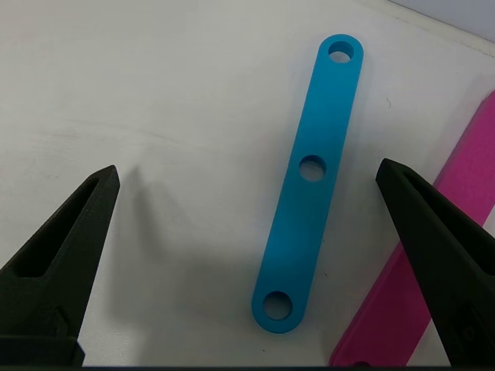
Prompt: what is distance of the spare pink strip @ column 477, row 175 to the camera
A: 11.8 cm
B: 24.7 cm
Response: A

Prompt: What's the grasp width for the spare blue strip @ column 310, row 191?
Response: 1.8 cm

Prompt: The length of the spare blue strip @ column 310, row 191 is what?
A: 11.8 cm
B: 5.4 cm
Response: A

